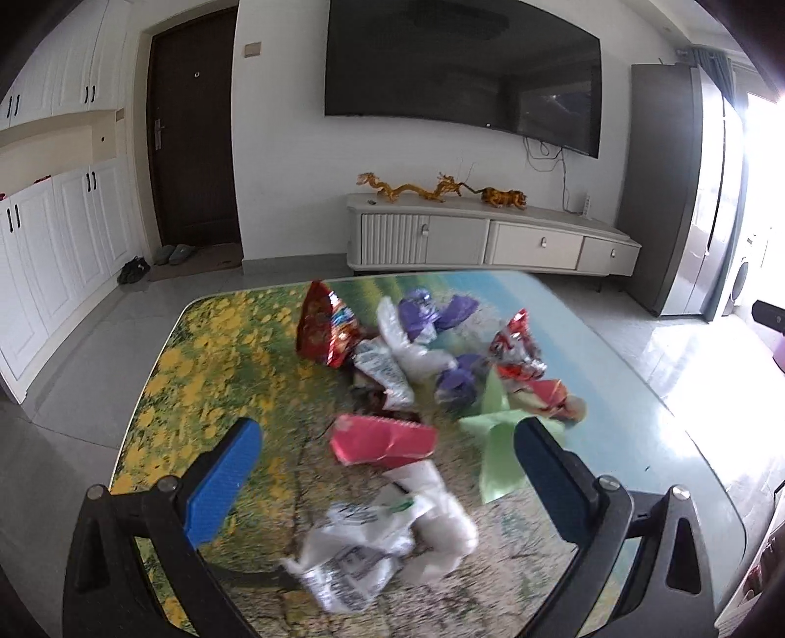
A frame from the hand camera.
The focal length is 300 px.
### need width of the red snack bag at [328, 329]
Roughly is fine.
Around 6 centimeters, I'd say.

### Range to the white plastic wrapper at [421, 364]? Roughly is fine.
It's about 26 centimeters away.

